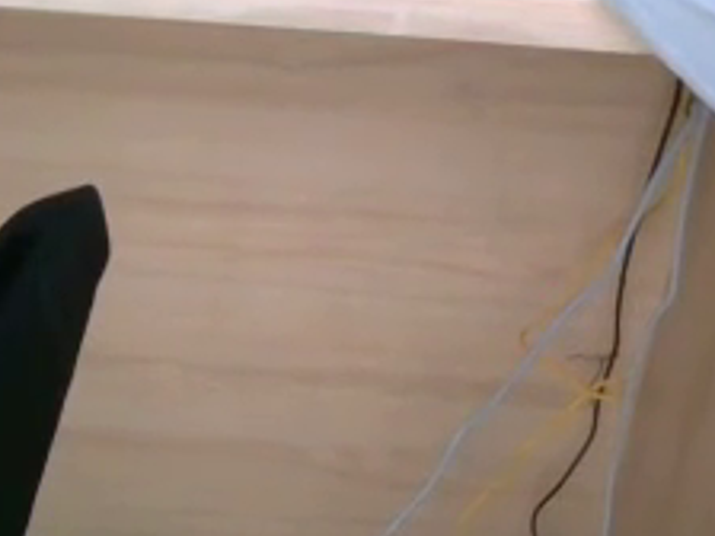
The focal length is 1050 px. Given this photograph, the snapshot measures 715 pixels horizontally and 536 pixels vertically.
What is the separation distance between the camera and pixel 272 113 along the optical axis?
0.843 m

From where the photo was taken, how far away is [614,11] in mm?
312

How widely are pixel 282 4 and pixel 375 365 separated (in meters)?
0.692

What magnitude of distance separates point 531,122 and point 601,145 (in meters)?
0.060

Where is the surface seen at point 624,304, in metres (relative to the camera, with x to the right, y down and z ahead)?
(0.230, 0.034, 0.900)

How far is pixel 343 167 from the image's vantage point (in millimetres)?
869

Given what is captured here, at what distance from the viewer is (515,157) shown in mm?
846

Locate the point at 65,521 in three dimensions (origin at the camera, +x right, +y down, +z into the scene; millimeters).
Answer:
(-327, 286, 1198)

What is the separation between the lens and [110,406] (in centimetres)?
107.1

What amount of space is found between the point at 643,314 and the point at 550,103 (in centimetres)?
21.0

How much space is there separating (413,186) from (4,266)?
30.29 inches

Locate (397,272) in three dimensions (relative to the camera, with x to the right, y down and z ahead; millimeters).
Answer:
(34, 6, 930)

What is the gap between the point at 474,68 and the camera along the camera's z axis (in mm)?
805

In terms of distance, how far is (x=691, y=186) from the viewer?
2.634 ft

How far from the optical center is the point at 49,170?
2.949ft

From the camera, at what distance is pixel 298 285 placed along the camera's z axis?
0.952 m
